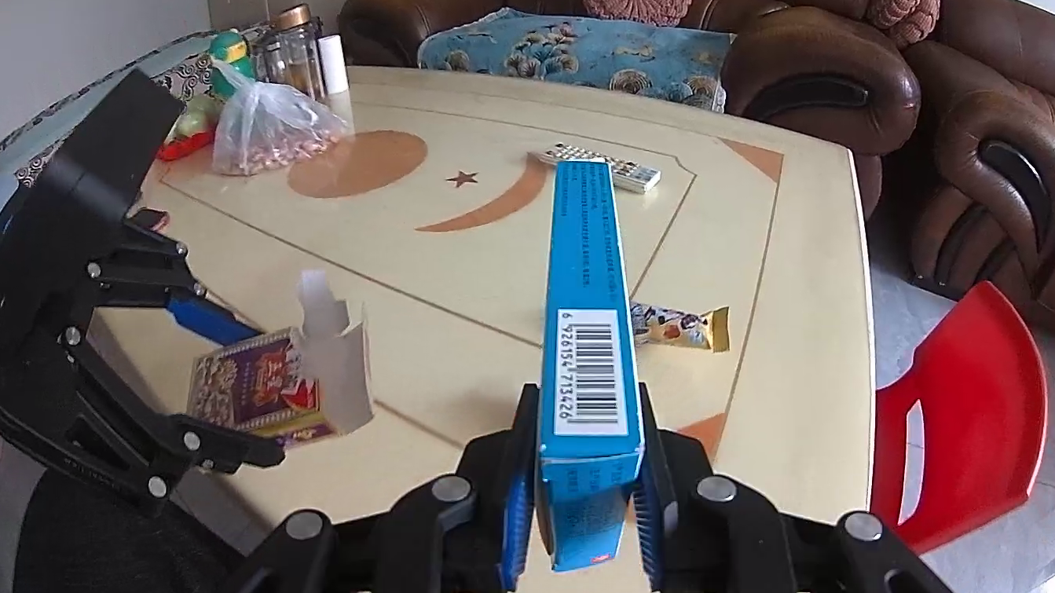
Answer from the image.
Q1. would the blue carton at [591, 404] be more than 0.04 m across
A1. No

